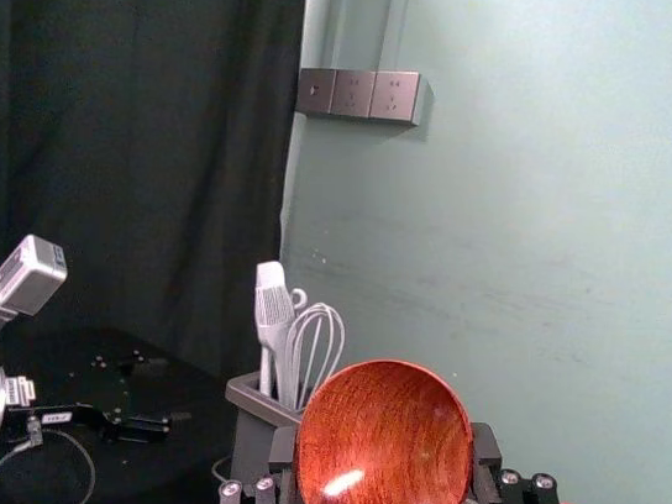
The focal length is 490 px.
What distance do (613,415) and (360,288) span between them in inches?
19.24

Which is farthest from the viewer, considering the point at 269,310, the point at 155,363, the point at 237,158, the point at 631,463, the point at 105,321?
the point at 237,158

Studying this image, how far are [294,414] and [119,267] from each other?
2.117 feet

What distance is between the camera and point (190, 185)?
36.82 inches

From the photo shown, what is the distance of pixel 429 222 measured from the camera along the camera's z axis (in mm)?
897

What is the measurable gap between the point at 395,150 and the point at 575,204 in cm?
33.4

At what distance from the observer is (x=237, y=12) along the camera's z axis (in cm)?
92.1

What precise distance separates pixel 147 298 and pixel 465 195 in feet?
2.054

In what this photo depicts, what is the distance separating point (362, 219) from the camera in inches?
38.21

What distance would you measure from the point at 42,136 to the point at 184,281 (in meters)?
0.356

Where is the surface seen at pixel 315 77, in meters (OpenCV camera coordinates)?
(-0.040, -0.346, 0.972)

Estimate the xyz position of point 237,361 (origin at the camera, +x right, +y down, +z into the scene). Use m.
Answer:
(-0.211, 0.236, 1.048)

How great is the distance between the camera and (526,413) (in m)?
0.814

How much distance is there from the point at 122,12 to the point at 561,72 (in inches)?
27.97

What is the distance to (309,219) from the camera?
1.038 meters

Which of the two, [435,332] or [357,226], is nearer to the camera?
[435,332]

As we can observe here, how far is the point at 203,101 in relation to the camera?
2.996 ft

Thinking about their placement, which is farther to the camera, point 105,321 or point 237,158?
point 237,158

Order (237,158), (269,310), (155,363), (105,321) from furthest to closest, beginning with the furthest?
(237,158)
(105,321)
(155,363)
(269,310)

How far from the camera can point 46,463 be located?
49.5cm

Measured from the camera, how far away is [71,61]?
760 millimetres

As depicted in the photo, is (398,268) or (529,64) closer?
(529,64)

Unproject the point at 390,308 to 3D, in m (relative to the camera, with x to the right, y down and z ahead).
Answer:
(0.107, 0.109, 0.941)
